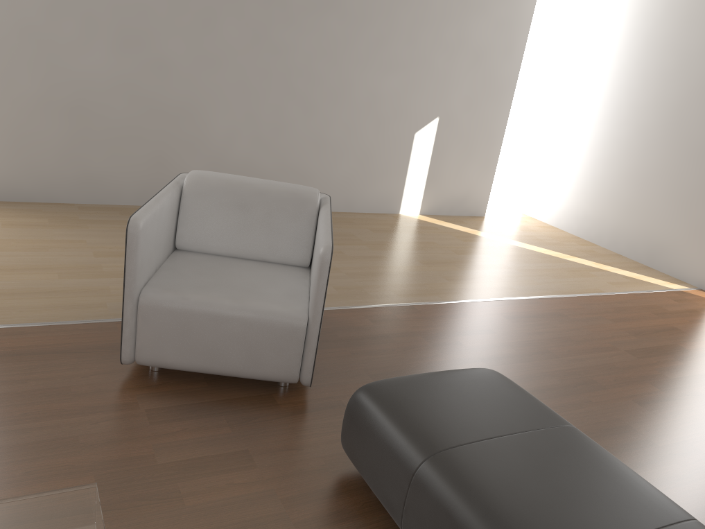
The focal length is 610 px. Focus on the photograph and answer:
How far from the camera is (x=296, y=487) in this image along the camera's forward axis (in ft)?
6.54

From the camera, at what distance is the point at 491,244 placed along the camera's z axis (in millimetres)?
5339

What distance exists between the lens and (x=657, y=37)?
5401 millimetres

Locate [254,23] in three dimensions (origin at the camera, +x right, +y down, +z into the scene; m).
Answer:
(-0.74, -1.81, 4.60)

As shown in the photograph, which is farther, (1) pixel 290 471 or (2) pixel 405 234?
(2) pixel 405 234

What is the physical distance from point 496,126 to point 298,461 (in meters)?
4.67

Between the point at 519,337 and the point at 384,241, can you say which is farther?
the point at 384,241

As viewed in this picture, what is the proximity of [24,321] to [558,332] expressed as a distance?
2.83m

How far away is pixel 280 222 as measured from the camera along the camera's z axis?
9.37ft

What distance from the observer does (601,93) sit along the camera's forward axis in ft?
19.4

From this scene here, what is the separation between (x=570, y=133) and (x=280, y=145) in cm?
308

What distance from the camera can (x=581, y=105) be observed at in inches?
241

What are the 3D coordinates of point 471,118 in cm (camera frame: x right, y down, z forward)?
(112, -139, 583)

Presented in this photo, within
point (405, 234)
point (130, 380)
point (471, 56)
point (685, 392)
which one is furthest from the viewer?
point (471, 56)

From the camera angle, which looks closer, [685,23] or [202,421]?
[202,421]

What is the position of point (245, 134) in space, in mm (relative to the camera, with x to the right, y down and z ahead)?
(-852, -1034, 4878)

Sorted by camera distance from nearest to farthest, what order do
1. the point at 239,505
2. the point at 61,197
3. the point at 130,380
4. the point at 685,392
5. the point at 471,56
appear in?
1. the point at 239,505
2. the point at 130,380
3. the point at 685,392
4. the point at 61,197
5. the point at 471,56

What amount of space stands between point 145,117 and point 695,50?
4461 millimetres

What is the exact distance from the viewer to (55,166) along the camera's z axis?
4.33m

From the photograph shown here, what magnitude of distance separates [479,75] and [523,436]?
14.8 feet

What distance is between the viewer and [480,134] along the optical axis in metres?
5.95

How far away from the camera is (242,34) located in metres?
4.59

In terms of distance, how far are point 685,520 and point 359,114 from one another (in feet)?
13.9
